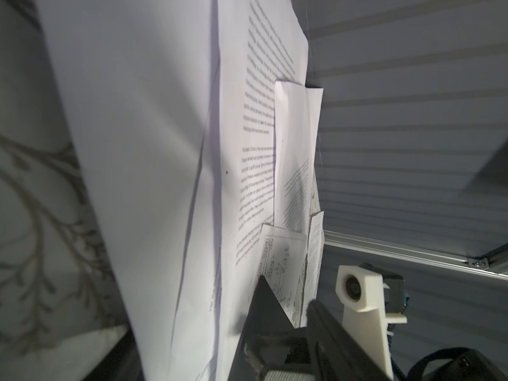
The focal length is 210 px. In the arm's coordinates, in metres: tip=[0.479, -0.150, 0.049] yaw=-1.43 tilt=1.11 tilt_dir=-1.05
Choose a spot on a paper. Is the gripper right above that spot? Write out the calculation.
Paper: at (263, 40)
Spot straight below the gripper: (180, 294)
Error right in the image ≈ 0.081 m
Error up in the image ≈ 0.145 m
Image right, in the arm's axes = (cos(yaw), sin(yaw)) = (cos(-1.43), sin(-1.43)) = (0.140, -0.990)
Image up, in the arm's axes = (-sin(yaw), cos(yaw)) = (0.990, 0.140)
Move = error right × image right + error up × image up = 0.081 × (0.140, -0.990) + 0.145 × (0.990, 0.140) = (0.155, -0.060) m
Goal = tip + move = (0.479, -0.150) + (0.155, -0.060) = (0.634, -0.210) m
Distance to move = √(0.155² + (-0.060)²) = 0.166 m
Lined up (within 0.02 m)? 0.166 ≥ 0.02, so no
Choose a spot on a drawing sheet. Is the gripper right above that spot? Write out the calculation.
Drawing sheet: at (296, 99)
Spot straight below the gripper: (180, 294)
Error right in the image ≈ 0.191 m
Error up in the image ≈ 0.131 m
Image right, in the arm's axes = (cos(yaw), sin(yaw)) = (cos(-1.43), sin(-1.43)) = (0.140, -0.990)
Image up, in the arm's axes = (-sin(yaw), cos(yaw)) = (0.990, 0.140)
Move = error right × image right + error up × image up = 0.191 × (0.140, -0.990) + 0.131 × (0.990, 0.140) = (0.156, -0.171) m
Goal = tip + move = (0.479, -0.150) + (0.156, -0.171) = (0.635, -0.321) m
Distance to move = √(0.156² + (-0.171)²) = 0.231 m
Lined up (within 0.02 m)? 0.231 ≥ 0.02, so no
